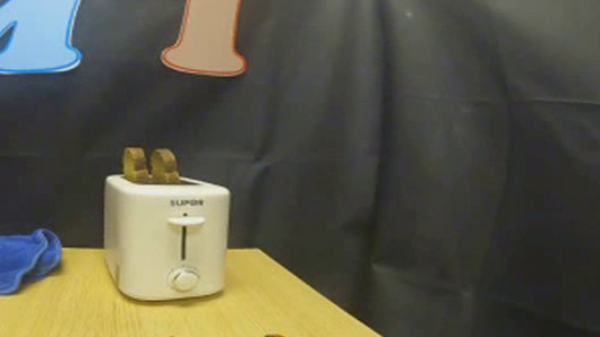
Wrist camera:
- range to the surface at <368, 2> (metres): 0.685
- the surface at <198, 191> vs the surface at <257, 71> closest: surface at <198, 191>
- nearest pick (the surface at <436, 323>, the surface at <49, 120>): surface at <49, 120>
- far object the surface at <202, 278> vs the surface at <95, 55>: surface at <95, 55>
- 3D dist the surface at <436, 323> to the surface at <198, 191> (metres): 0.543
